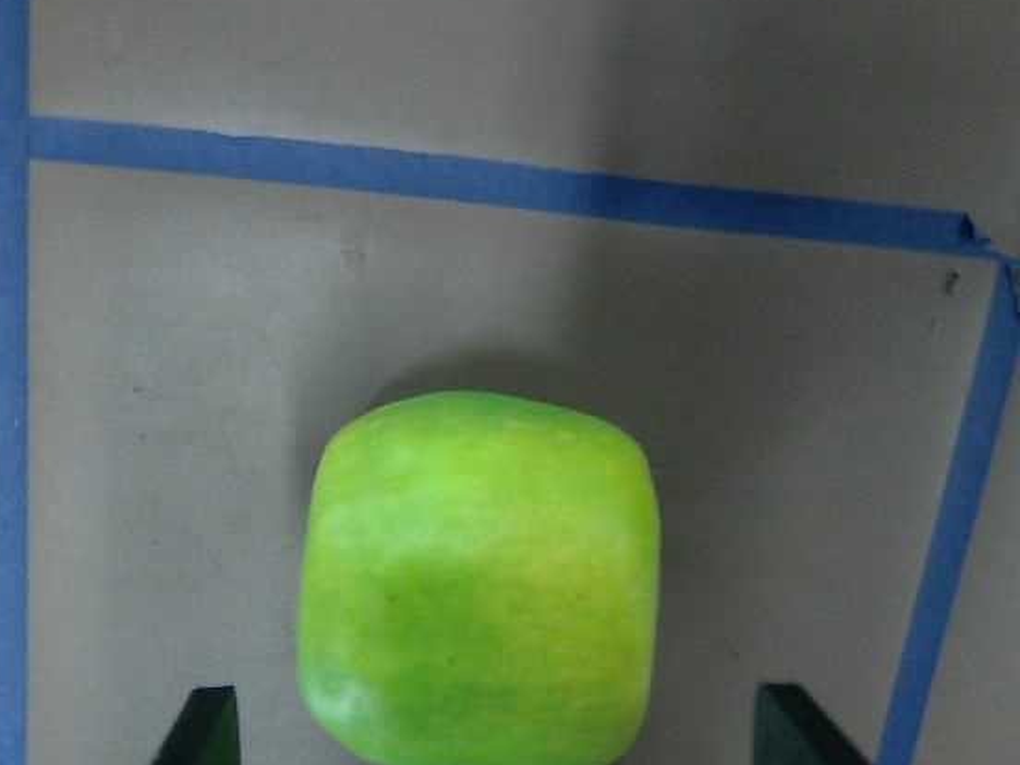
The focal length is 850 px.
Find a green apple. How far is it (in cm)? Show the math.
Location: (479, 581)
Edges: (304, 574), (657, 605)
Size in the image = √((657 - 304)² + (605 - 574)²) = 354 px
True size ≈ 6.5 cm
Distance from the camera = focal length × true size / size in the image = 850 × 6.5 / 354 = 15.6 cm
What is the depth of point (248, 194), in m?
0.198
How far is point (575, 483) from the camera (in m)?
0.152
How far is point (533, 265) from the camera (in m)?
0.201
